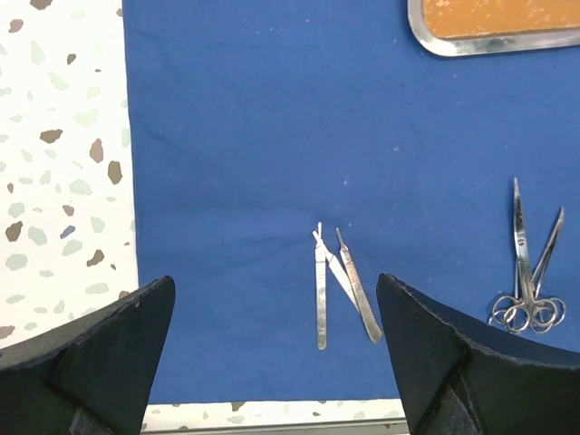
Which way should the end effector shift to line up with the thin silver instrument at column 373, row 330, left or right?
right
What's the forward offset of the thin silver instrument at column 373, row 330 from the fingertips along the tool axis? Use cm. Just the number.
6.6
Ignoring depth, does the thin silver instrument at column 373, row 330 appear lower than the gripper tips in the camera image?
yes
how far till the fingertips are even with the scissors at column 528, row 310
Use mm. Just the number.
79
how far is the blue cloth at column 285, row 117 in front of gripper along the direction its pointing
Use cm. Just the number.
19.0
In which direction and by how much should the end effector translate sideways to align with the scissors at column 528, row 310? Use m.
right: 0.236
